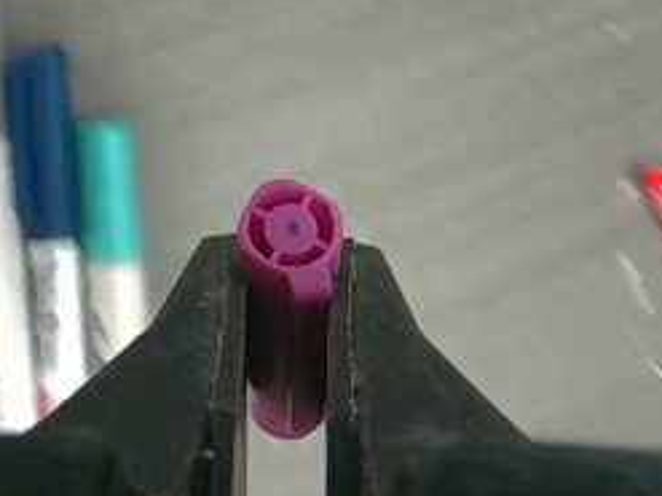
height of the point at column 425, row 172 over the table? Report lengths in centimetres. About 0.0 centimeters.
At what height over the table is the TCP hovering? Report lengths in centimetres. About 9.2 centimeters.
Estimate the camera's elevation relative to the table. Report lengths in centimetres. About 23.4 centimeters.
